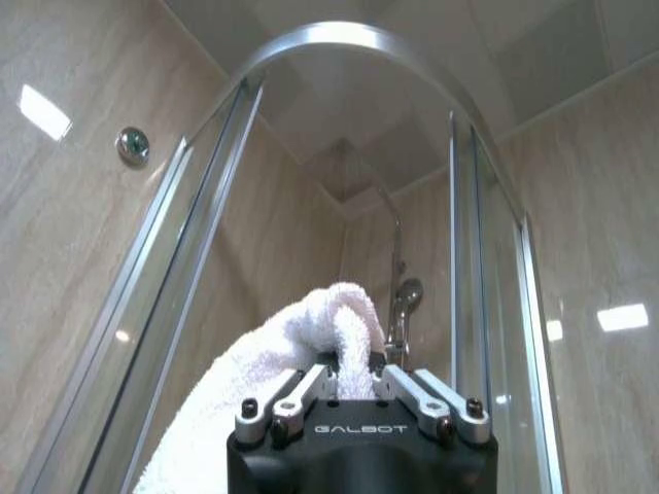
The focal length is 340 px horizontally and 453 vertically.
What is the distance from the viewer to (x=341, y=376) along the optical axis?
189 millimetres

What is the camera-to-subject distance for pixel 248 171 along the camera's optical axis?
134.9cm

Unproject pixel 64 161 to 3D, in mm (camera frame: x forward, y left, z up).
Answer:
(909, 741, 186)

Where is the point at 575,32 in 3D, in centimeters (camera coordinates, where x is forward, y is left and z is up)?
(101.3, -73.3, 50.0)

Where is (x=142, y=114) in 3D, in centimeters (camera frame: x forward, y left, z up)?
(109.7, 63.3, 33.9)

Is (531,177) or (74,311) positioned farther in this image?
(531,177)

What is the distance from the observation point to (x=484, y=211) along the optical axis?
793mm

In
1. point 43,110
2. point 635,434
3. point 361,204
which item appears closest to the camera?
point 635,434

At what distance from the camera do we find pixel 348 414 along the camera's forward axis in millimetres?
143

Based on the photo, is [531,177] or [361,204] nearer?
[531,177]

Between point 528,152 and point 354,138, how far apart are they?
0.649 metres

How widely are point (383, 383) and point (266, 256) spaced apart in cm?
118.9

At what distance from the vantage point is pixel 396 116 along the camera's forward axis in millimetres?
1310

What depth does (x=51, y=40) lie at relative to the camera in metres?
0.955

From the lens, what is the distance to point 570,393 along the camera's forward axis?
32.59 inches

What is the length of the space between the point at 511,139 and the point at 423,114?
33.3 centimetres

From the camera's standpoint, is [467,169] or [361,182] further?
[361,182]

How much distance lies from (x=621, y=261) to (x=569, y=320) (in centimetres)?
16.8

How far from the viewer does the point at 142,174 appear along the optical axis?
3.458 feet

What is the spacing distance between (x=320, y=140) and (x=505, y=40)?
727mm

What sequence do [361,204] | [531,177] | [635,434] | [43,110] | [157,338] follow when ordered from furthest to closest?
[361,204], [531,177], [43,110], [635,434], [157,338]

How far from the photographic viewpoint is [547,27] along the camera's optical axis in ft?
3.335

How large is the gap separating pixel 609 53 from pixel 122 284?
1.527 metres
